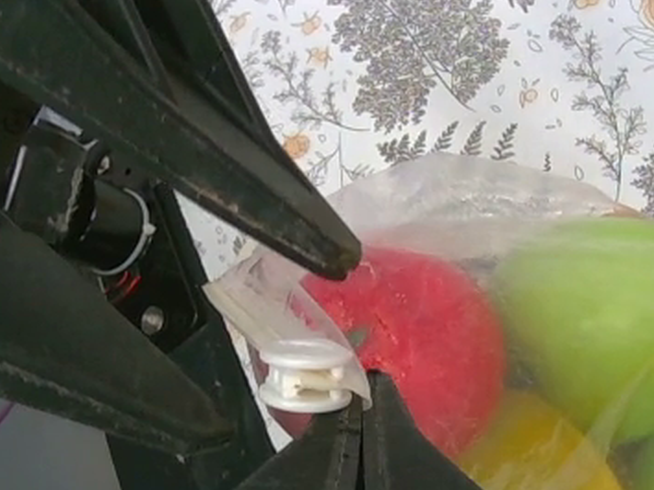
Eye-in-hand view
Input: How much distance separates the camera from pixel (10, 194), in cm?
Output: Maybe 43.2 cm.
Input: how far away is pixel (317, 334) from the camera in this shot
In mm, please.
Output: The camera is 132 mm from pixel (317, 334).
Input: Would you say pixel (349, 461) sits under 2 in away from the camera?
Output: no
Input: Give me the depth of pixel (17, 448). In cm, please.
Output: Roughly 55.5 cm from the viewpoint.
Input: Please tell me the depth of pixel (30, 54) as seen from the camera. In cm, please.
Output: Somewhere near 9.7 cm.
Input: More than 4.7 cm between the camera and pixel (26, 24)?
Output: yes
